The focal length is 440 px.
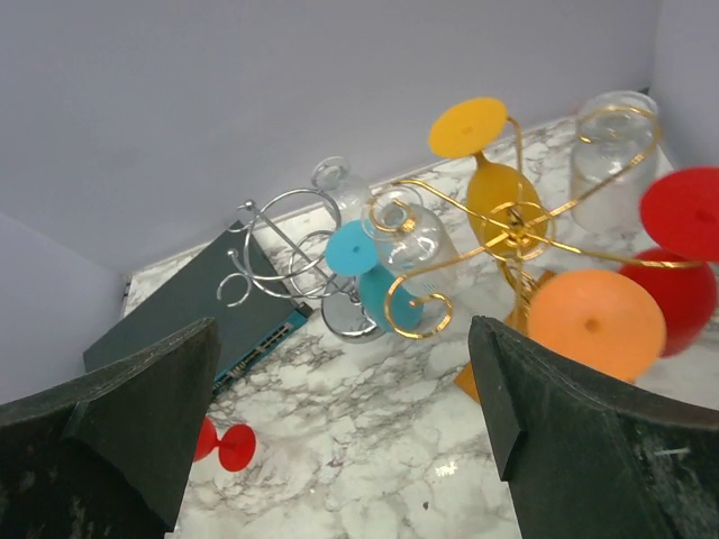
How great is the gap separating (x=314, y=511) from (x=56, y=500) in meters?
0.635

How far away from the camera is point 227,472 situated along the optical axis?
0.712m

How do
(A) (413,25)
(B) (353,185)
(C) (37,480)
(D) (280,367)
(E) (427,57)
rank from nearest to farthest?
(C) (37,480), (B) (353,185), (A) (413,25), (E) (427,57), (D) (280,367)

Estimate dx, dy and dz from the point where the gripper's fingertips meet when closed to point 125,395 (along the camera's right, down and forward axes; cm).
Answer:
(-4.4, 0.6, -5.8)

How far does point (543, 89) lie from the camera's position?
736 mm

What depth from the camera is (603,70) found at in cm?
71.1

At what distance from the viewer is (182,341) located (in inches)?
4.79

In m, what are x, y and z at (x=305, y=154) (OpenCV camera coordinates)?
(-0.107, -0.219, 0.816)

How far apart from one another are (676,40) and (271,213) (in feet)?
2.459

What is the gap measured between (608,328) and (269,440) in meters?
0.587

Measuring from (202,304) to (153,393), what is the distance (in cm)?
79.4

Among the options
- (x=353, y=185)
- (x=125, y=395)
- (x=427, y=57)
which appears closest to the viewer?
(x=125, y=395)

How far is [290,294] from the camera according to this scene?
0.794 meters

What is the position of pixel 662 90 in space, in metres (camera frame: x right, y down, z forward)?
(0.487, -0.297, 0.707)

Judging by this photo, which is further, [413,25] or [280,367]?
[280,367]

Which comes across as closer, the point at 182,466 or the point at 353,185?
the point at 182,466

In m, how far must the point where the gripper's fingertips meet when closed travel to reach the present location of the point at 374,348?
0.572

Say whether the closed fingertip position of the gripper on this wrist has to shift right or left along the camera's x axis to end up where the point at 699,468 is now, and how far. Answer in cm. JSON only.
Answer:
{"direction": "right", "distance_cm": 4.5}

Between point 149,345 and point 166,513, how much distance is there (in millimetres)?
840

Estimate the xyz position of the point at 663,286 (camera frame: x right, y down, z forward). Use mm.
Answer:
(234, 11, 339)

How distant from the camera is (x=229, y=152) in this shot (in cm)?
79.8

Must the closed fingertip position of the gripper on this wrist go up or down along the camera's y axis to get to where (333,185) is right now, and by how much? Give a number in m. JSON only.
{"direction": "up", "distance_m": 0.134}

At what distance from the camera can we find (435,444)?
0.605m

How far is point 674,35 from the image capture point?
62.2 centimetres

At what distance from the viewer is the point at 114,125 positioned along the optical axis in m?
0.730

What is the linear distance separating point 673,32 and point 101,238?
3.662 ft

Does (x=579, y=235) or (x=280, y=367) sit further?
(x=280, y=367)
